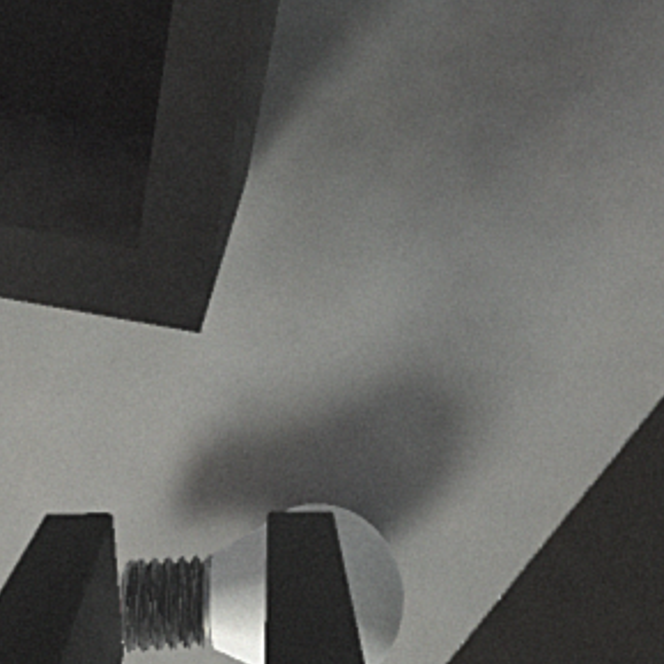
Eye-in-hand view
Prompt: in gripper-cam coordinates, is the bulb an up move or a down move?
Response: down

